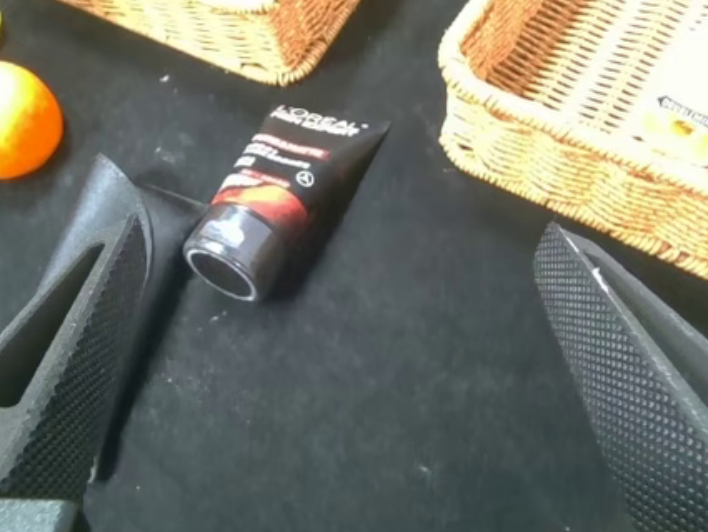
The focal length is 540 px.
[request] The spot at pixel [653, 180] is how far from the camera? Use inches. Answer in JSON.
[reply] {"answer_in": 8.9}
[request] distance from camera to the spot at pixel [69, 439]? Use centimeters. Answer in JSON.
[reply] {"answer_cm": 8.0}
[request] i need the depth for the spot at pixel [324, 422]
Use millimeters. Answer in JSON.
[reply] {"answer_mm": 265}
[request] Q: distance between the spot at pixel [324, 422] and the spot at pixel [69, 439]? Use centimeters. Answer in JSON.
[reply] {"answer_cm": 19.4}
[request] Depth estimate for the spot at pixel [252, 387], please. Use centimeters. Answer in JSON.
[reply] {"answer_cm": 27.7}
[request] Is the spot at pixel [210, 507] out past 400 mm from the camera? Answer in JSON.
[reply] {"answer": false}
